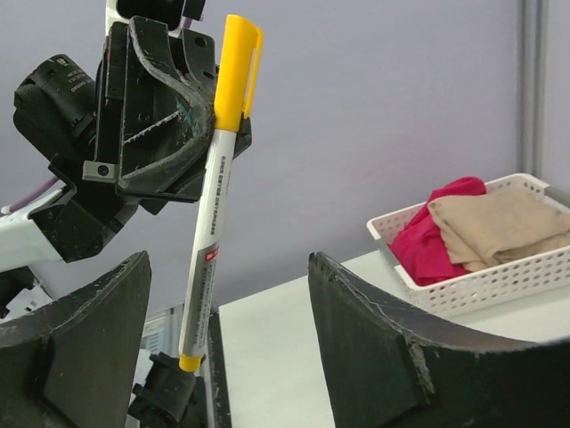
<question>How far in front of the end effector tip, along its axis, is the marker at (x=243, y=35)? (Unit: mm)</question>
<answer>55 mm</answer>
<question>Estimate how far the marker at (x=243, y=35) sits to the left or right of the gripper tips. (Unit: mm)</question>
<answer>6 mm to the right</answer>
